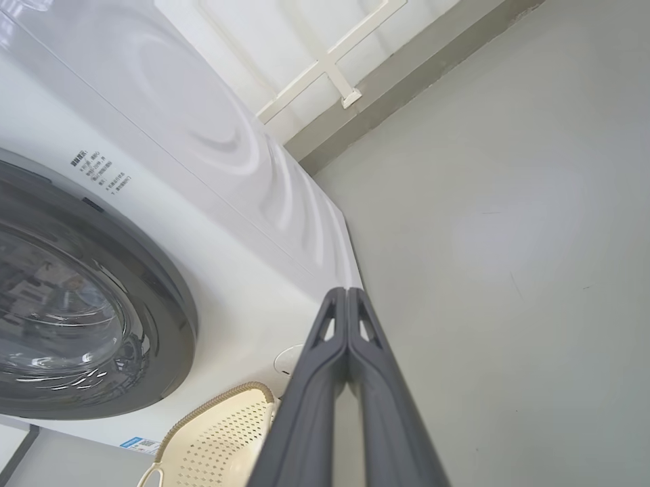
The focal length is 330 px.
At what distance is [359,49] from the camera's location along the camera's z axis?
0.980m

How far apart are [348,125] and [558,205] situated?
0.614 m

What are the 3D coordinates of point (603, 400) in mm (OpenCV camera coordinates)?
(276, 156, 310)

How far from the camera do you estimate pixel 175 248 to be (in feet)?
1.187

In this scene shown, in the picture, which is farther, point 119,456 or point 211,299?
point 119,456

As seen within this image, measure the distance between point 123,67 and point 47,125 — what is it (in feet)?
0.396

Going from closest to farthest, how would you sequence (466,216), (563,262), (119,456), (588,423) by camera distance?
(588,423), (563,262), (466,216), (119,456)

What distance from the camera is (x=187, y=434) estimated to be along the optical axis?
571 millimetres

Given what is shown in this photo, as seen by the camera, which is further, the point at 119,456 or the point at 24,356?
the point at 119,456

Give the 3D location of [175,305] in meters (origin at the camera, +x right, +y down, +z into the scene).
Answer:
(-0.164, 0.068, 0.369)

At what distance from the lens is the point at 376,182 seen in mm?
786

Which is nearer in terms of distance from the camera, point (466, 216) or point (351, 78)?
point (466, 216)

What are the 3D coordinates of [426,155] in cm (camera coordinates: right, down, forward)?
(22.9, -19.8, 72.9)

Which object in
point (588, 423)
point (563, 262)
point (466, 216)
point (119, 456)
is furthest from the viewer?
point (119, 456)

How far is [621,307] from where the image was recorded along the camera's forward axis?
1.124 feet

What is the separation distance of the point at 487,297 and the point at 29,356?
66.8 centimetres

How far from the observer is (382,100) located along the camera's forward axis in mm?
906

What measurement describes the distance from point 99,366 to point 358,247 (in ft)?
1.564

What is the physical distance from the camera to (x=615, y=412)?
299 millimetres

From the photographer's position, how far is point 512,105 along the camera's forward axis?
642 millimetres

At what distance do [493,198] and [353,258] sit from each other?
0.883 ft

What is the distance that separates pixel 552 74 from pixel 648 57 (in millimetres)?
152

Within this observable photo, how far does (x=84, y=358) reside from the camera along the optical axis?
18.75 inches
